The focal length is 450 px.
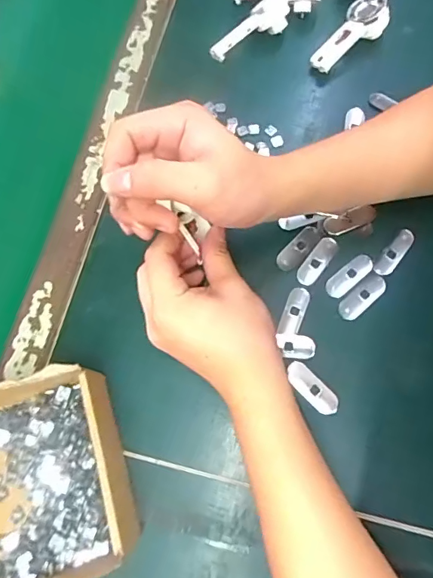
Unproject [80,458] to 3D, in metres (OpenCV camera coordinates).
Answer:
(-0.105, 0.130, 0.367)

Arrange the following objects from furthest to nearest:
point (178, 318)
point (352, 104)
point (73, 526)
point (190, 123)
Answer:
point (352, 104), point (73, 526), point (178, 318), point (190, 123)

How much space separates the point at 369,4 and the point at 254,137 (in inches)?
7.01

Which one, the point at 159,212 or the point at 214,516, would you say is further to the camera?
the point at 214,516

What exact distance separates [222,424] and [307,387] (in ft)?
0.25

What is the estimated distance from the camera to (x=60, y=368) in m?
0.35

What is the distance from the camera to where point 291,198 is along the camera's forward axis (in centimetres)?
32.7

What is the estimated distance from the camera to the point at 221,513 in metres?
0.37

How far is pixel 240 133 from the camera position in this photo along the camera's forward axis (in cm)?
44.2

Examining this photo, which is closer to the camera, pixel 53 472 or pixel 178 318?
pixel 178 318

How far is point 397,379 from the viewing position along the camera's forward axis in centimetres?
37.7

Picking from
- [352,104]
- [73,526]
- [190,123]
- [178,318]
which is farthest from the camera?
[352,104]

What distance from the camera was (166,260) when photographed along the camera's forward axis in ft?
1.10

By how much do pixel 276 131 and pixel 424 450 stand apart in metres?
0.32

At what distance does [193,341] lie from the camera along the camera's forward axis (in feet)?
1.06

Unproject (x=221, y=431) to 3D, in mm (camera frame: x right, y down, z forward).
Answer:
(6, 116, 379)

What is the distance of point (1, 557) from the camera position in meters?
0.37

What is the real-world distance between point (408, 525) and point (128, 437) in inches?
9.08

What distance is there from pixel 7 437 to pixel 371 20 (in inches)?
20.07

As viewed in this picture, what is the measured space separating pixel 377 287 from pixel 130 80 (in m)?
0.33

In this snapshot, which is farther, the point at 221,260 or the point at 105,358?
the point at 105,358

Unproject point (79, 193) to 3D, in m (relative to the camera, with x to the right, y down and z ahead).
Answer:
(-0.132, -0.095, 0.441)

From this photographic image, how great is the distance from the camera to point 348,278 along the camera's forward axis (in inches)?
15.70
